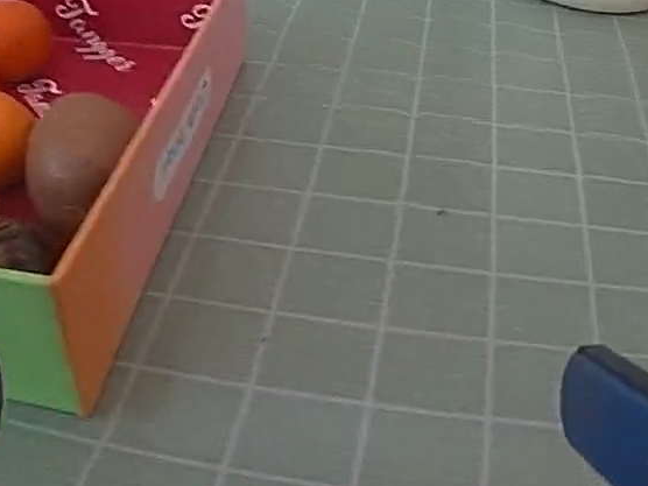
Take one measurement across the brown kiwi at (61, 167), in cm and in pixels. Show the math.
Real size ≈ 4.9 cm
Opposite edges: (35, 211), (106, 96)
Apparent size = √((106 − 35)² + (211 − 96)²) = 135 px
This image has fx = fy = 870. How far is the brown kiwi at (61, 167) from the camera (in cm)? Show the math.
Depth = focal length × real size / apparent size = 870 × 4.9 / 135 = 31.6 cm
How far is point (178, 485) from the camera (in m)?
0.230
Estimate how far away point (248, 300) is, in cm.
29.4
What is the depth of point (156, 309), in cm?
29.0
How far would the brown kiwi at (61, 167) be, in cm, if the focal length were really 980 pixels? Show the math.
Depth = focal length × real size / apparent size = 980 × 4.9 / 135 = 35.6 cm
